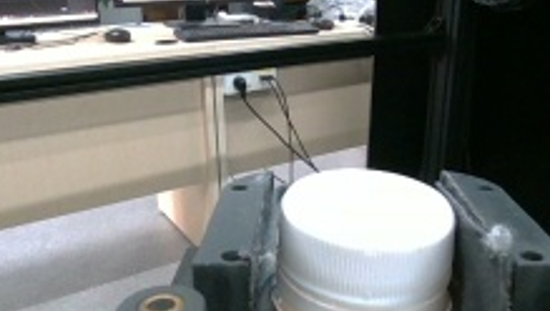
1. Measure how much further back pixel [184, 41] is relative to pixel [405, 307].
148 centimetres.
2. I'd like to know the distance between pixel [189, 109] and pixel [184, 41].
19 centimetres.
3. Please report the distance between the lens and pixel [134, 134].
153 centimetres.
